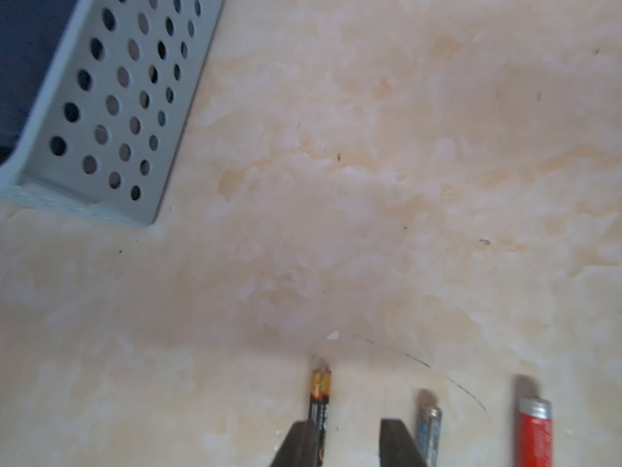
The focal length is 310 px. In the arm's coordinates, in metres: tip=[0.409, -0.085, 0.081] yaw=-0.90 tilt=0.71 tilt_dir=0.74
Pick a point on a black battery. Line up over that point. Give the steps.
Black battery: pixel (320, 408)
Going straight down, the gripper lands at: (351, 396)
Offset right in the picture ≈ -0.015 m
Offset up in the picture ≈ -0.005 m
Picture right, in the arm's axes = (cos(yaw), sin(yaw)) = (cos(-0.90), sin(-0.90)) = (0.622, -0.783)
Picture up, in the arm's axes = (-sin(yaw), cos(yaw)) = (0.783, 0.622)
Move = offset right * picture right + offset up * picture up = -0.015 * (0.622, -0.783) + (-0.005) * (0.783, 0.622) = (-0.013, 0.009) m
Target = tip + move = (0.409, -0.085) + (-0.013, 0.009) = (0.396, -0.076) m
Distance to move = sqrt((-0.013)^2 + 0.009^2) = 0.016 m
Lined up before moving (within 0.02 m)? 0.016 < 0.02, so yes
